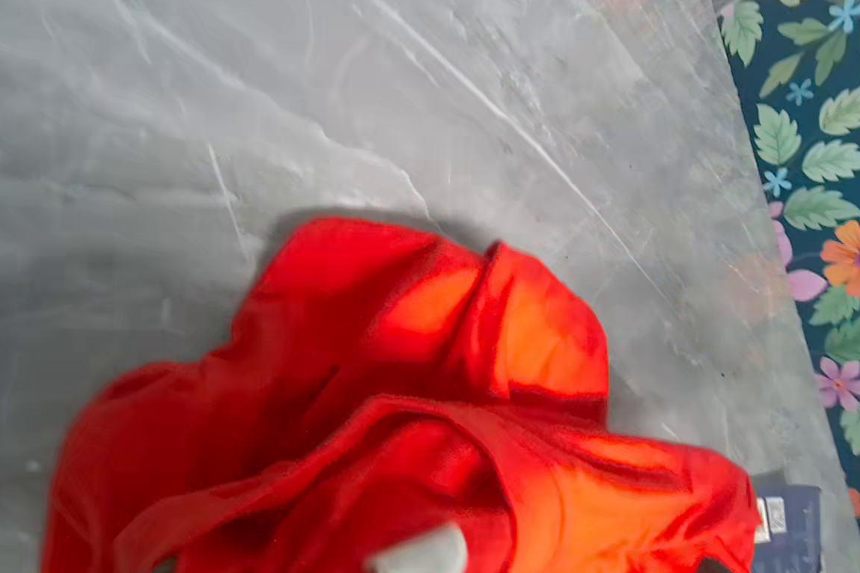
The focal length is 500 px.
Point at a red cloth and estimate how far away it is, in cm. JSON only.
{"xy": [394, 402], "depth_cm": 14.7}
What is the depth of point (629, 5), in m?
0.495
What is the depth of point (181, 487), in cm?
15.2
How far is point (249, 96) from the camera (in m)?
0.231
